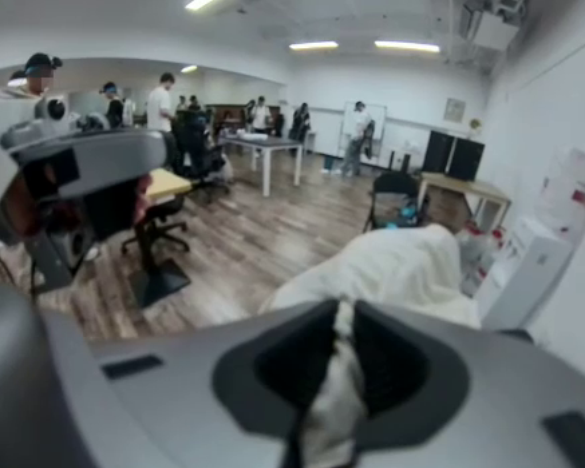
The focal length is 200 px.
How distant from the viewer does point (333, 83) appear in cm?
471.4

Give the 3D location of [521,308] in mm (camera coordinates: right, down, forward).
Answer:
(1323, 538, 711)

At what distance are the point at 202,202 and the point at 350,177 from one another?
117.97 inches

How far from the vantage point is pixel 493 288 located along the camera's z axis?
87.6cm

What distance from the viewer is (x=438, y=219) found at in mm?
2534

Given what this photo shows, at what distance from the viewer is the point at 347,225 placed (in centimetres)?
240.9

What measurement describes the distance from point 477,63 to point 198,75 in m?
8.90

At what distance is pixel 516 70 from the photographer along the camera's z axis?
107.9cm

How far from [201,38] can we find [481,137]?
6728mm

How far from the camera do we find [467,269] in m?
1.39

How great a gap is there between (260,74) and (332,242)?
5457 mm

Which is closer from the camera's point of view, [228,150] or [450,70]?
[450,70]

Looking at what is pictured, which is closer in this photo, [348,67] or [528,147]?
[528,147]

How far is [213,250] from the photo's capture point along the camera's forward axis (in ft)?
6.29

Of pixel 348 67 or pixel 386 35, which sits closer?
pixel 386 35

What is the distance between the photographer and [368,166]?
5.18 meters

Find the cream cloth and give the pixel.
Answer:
[394, 269]

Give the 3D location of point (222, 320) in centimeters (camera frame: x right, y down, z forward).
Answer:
(-45.8, 55.3, 129.8)
